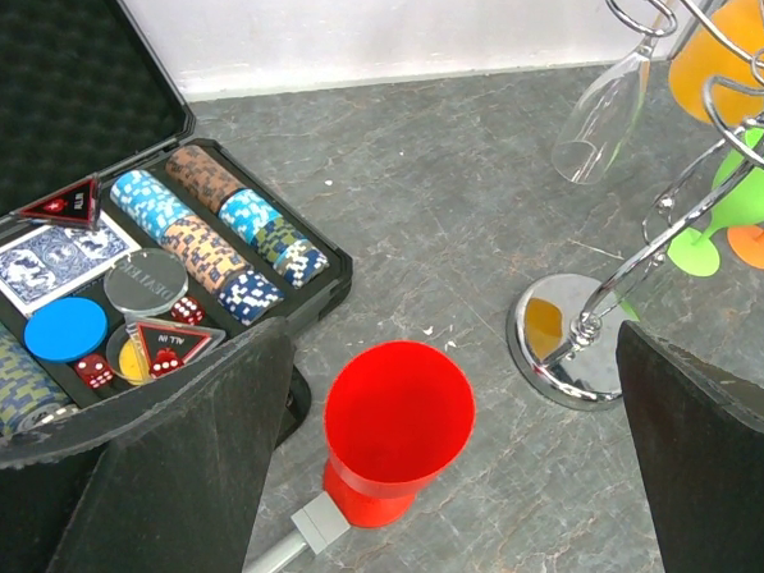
**Are the fingertips left or right of the red cup from this viewpoint?
A) left
B) right**
B) right

**Moving forward 6 centimeters, would the gripper's fingertips stop short of the red cup?
A) Yes
B) No**
A) Yes

